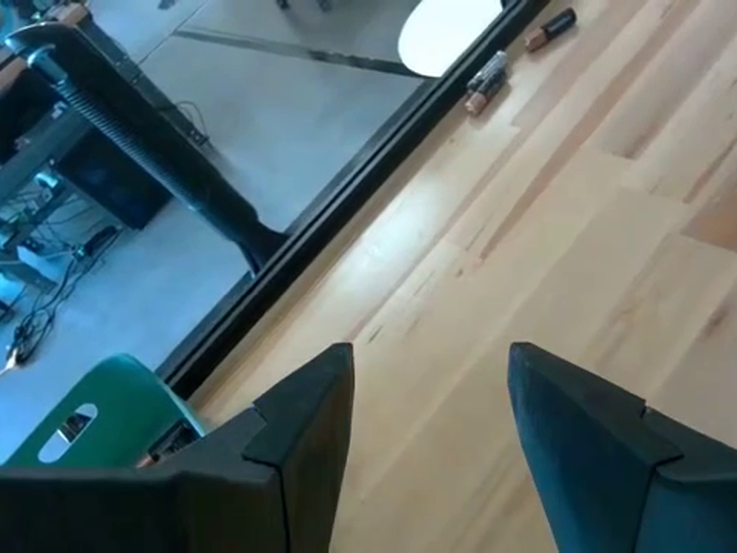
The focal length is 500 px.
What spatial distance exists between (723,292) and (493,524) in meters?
0.168

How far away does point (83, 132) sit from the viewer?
97.74 inches

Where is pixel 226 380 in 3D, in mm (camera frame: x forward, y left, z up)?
(398, 112, -82)

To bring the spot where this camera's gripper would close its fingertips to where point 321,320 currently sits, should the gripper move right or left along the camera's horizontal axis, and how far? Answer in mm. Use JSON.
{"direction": "left", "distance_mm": 51}

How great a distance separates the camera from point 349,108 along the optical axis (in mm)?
2406

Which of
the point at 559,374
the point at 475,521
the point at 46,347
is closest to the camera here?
the point at 559,374

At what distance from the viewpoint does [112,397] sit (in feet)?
1.174

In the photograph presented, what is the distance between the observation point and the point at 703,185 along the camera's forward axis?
0.287 meters

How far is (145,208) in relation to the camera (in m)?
2.739

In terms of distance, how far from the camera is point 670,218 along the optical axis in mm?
285

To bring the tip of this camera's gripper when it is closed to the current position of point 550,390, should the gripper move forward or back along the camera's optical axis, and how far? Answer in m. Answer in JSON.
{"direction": "back", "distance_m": 0.025}

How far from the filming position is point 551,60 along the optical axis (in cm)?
42.2

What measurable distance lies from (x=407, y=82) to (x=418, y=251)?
210.2 cm

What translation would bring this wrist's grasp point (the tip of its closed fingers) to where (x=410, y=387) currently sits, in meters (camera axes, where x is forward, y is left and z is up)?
(0.202, -0.011, -0.050)

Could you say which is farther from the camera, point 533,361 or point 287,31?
point 287,31

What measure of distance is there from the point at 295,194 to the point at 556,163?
6.312ft

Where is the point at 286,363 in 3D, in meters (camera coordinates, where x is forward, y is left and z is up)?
(0.375, 0.061, -0.065)

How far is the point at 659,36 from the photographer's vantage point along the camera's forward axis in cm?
37.5

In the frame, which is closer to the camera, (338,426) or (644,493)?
(644,493)

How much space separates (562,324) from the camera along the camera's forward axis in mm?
283

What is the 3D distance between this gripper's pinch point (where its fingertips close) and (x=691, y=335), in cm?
20.2

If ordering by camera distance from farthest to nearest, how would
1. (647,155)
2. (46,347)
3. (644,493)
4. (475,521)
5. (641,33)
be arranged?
(46,347), (641,33), (647,155), (475,521), (644,493)

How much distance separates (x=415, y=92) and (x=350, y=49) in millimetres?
785

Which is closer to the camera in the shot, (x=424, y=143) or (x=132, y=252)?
(x=424, y=143)

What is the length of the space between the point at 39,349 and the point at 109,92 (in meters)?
1.818

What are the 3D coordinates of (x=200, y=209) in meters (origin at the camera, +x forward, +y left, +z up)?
(1.565, 0.517, 0.206)

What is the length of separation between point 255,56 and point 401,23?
4.000ft
